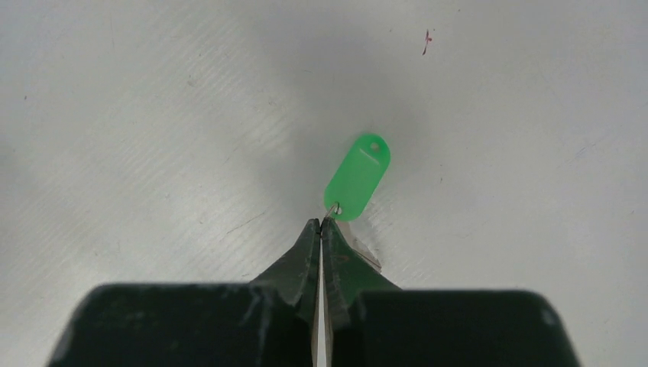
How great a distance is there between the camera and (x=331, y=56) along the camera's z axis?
167 millimetres

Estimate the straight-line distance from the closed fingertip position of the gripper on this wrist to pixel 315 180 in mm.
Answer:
37

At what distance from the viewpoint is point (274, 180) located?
178 millimetres

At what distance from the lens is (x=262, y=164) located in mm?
176

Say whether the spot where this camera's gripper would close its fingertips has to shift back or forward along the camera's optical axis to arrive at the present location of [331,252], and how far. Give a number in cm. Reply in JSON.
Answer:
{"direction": "back", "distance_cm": 4.9}

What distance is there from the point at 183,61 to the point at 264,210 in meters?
0.09

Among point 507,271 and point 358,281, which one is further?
point 507,271

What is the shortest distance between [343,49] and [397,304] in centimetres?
15.7

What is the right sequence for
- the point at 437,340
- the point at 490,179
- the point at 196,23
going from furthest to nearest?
the point at 490,179, the point at 196,23, the point at 437,340

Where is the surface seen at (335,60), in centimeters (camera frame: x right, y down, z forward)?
(0.5, -6.4, 16.7)

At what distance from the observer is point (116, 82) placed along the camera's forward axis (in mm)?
165

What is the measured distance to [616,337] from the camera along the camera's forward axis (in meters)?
0.21

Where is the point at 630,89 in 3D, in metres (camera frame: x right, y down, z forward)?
(0.164, -0.052, 0.175)

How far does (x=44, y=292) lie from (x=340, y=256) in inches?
7.52

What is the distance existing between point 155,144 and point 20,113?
0.07 metres

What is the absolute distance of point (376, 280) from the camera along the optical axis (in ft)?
0.26

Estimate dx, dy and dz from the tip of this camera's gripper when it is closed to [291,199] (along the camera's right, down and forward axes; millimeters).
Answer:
(-17, -11, 31)

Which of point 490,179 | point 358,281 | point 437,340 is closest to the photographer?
point 437,340

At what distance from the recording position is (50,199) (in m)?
0.18

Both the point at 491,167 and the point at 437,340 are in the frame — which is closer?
the point at 437,340

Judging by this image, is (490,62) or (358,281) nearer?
(358,281)

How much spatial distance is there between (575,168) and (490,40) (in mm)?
87

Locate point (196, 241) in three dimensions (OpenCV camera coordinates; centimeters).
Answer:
(-7.2, 3.1, 18.4)

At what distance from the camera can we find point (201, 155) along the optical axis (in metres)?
0.17

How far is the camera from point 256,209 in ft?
0.59

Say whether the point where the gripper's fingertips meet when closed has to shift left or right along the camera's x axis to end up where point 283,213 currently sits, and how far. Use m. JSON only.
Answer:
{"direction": "left", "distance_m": 0.021}

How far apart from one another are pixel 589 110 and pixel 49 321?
32.7 cm
